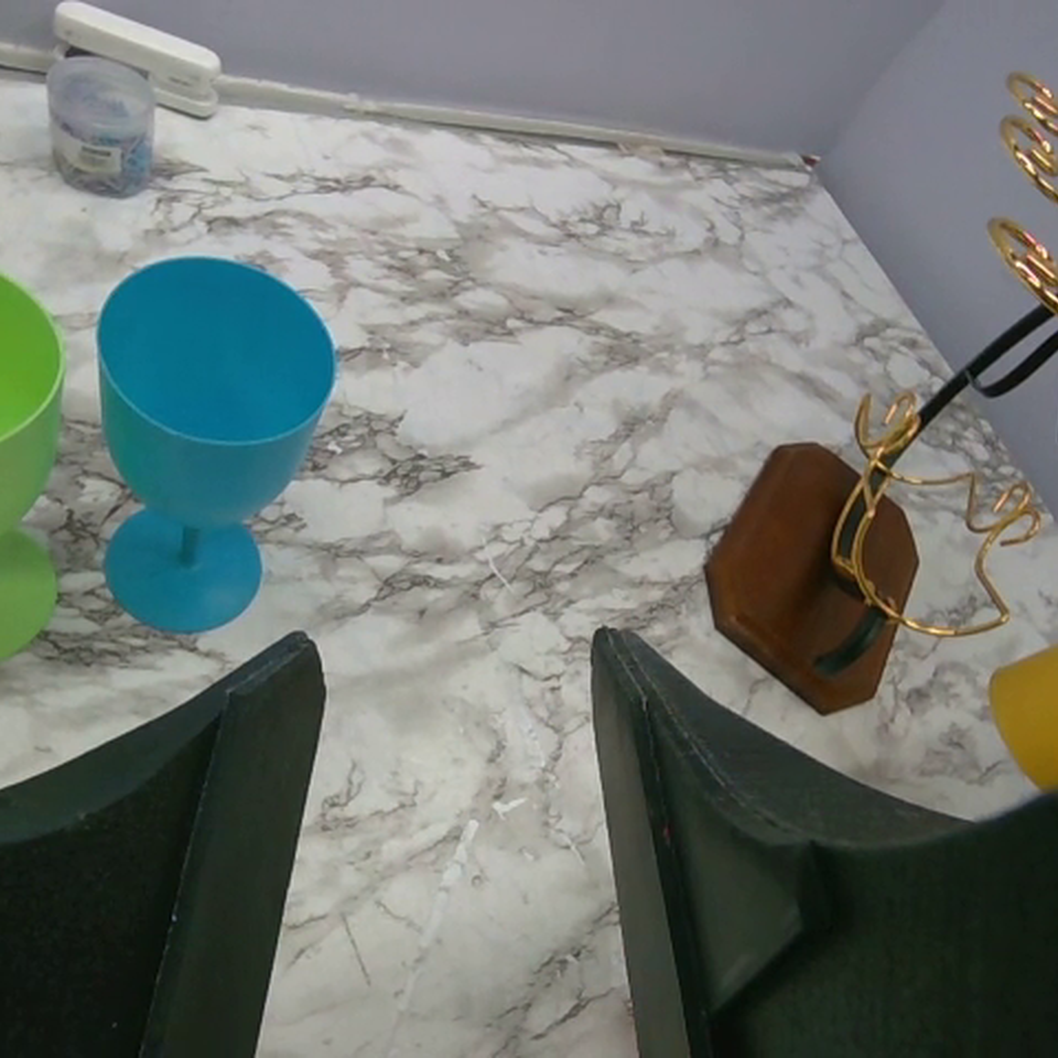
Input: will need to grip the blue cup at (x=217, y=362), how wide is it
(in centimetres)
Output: About 6.9 cm.
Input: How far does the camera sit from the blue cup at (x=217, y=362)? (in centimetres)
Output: About 35.3 cm.
